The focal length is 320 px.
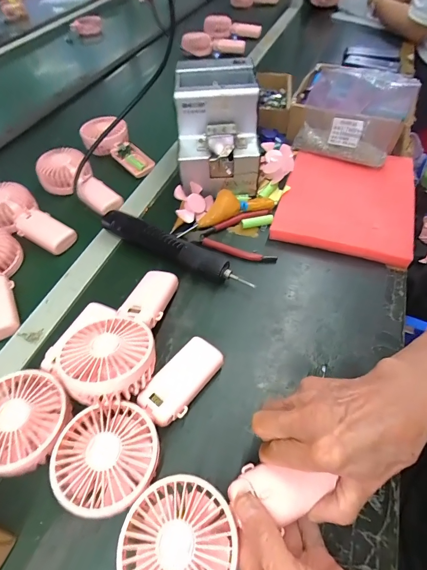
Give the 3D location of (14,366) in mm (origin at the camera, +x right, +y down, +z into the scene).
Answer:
(-232, 95, 373)

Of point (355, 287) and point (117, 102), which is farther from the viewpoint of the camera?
point (117, 102)

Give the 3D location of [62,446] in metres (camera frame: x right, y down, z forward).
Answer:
(-0.131, 0.140, 0.279)

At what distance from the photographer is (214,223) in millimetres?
490

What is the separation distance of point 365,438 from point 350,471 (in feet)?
0.086

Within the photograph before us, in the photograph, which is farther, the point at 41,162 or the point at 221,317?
the point at 41,162

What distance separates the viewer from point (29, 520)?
0.282 m

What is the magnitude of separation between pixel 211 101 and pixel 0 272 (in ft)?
1.257

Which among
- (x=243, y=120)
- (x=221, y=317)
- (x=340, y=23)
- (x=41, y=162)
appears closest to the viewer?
(x=221, y=317)

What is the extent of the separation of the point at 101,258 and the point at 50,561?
340 mm

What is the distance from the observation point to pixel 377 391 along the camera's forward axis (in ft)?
0.818

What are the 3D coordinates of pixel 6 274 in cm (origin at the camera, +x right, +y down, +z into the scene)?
(-28.7, -1.4, 44.5)

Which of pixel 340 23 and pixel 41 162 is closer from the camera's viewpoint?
pixel 41 162

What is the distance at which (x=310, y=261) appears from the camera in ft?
1.517

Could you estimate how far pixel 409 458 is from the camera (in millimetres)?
229

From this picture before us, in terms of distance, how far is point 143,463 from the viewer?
27.2cm

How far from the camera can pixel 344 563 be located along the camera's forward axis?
26.0 cm

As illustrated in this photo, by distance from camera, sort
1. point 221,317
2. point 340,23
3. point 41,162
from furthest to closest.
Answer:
point 340,23 > point 41,162 > point 221,317

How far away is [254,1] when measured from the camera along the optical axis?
1155mm

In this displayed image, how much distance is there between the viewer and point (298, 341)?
1.248 ft

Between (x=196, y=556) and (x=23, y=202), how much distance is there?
513 mm

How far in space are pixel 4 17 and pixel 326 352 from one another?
148.9 cm

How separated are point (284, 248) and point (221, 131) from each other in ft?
0.633
